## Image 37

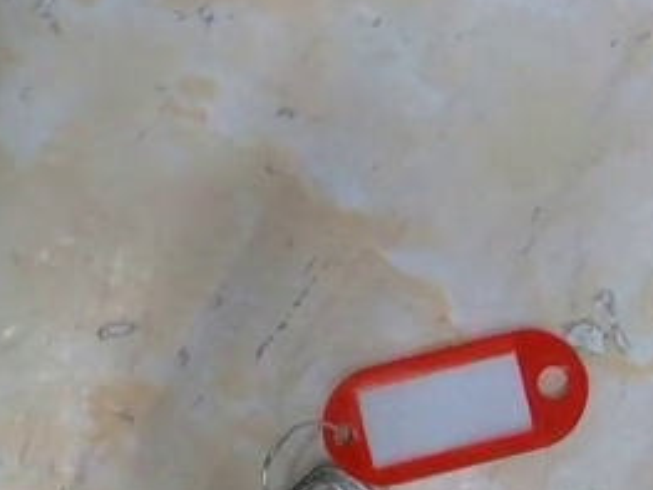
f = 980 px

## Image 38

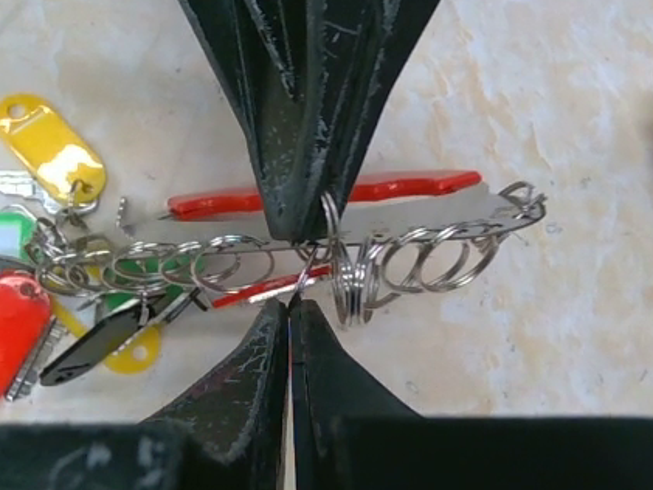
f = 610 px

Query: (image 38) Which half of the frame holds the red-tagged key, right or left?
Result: Left.
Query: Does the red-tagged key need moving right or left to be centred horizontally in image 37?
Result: Left.
